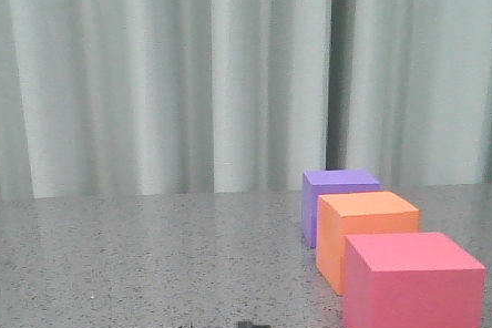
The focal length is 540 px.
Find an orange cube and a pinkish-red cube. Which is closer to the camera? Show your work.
Orange cube: at (369, 213), depth ≈ 38.3 cm
Pinkish-red cube: at (413, 294), depth ≈ 28.8 cm
Comparison: 28.8 < 38.3
Answer: pinkish-red cube
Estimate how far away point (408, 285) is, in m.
0.29
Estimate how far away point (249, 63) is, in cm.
67.7
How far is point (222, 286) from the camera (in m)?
0.42
